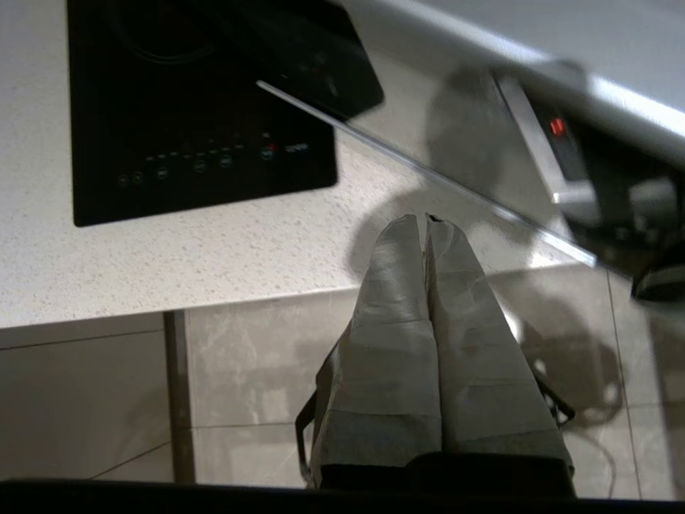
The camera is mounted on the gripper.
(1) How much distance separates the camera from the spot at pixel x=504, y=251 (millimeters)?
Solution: 387 millimeters.
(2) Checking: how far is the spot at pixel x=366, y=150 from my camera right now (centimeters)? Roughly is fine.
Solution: The spot at pixel x=366, y=150 sits about 43 centimeters away.
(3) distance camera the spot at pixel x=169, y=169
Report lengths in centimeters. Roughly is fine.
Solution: 50 centimeters, roughly.
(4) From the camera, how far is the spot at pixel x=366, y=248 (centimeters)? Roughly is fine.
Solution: Looks like 42 centimeters.
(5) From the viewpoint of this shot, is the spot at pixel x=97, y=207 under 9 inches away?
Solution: no
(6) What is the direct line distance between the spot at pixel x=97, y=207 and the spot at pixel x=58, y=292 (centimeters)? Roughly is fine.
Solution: Best guess: 11 centimeters.
